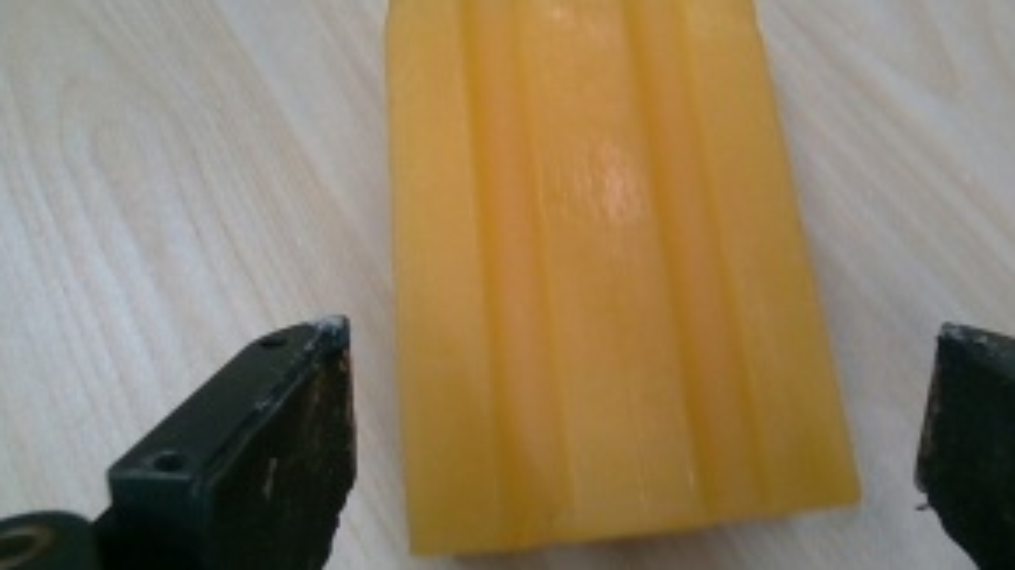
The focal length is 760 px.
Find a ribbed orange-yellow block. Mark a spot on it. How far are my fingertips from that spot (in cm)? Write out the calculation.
Where the fingertips would meet: at (622, 348), depth ≈ 11.2 cm
Ribbed orange-yellow block: at (621, 400), depth ≈ 12.2 cm
Ahead = object depth − fingertip depth = 12.2 − 11.2 = 1.0 cm
Right of the fingertips ≈ 0.1 cm
Down from the fingertips ≈ 0.9 cm
Total distance = √(ahead² + right² + down²) = √(1.0² + 0.1² + 0.9²) = 1.3 cm
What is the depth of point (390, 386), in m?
0.153
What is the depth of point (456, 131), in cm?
13.4
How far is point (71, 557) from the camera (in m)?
0.059
